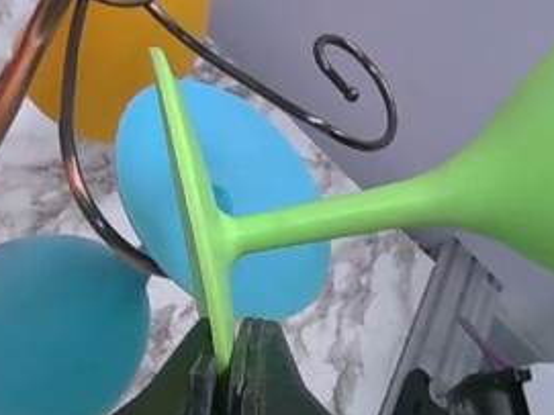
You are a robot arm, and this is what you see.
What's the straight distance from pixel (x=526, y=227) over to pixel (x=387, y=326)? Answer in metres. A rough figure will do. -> 0.63 metres.
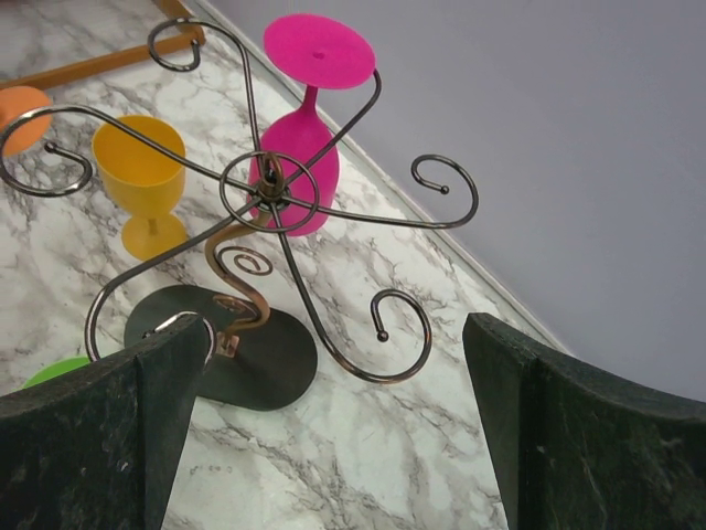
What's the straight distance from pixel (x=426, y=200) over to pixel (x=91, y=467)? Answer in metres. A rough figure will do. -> 0.66 metres.
